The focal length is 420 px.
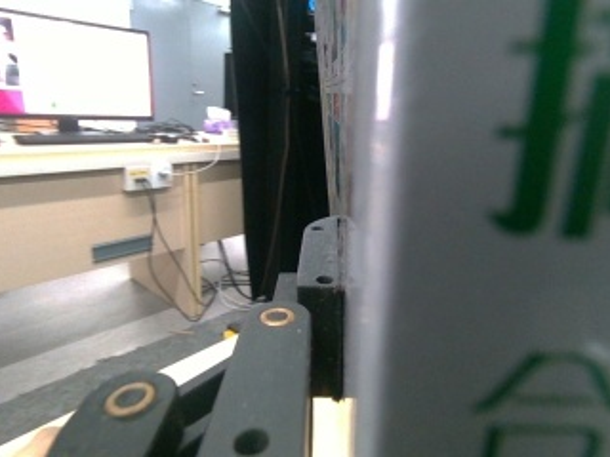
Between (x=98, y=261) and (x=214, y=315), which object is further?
(x=214, y=315)

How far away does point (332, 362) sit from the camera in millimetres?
93

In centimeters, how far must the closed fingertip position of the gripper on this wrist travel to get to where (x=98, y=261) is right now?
156.0

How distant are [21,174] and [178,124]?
733 millimetres

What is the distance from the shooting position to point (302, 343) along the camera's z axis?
0.075 metres

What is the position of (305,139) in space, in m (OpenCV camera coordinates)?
(0.007, -0.340, 1.589)

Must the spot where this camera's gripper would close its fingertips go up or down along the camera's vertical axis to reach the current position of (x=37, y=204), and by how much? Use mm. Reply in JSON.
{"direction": "up", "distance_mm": 80}

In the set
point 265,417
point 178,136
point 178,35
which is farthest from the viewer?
point 178,35

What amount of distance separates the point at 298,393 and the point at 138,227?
5.275 ft

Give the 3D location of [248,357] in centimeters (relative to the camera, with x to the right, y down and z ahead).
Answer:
(-0.9, 2.2, 7.1)

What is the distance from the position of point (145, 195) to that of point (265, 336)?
1.572 m

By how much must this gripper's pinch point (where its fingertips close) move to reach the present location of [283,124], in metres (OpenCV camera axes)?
(-0.094, -0.386, 1.403)

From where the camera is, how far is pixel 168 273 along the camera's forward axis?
1.777 m

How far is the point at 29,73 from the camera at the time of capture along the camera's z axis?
1.518 metres

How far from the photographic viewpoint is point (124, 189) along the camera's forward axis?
147.9 cm

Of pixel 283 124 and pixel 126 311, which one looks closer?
pixel 283 124

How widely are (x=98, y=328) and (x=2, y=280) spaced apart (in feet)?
1.623

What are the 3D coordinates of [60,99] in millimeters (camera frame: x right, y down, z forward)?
(-910, -481, 1598)

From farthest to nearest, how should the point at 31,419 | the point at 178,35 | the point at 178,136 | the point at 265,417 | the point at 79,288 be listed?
the point at 178,35 > the point at 79,288 > the point at 178,136 > the point at 31,419 > the point at 265,417

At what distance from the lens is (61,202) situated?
1.354 m

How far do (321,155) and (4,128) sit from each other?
3.785ft

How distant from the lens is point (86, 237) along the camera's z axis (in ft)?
4.708

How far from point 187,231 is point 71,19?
0.877 meters

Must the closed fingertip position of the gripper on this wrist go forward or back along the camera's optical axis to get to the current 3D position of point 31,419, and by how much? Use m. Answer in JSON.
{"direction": "forward", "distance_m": 1.125}

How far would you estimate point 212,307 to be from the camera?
1930 millimetres

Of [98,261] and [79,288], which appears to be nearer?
[98,261]

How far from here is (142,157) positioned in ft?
4.900
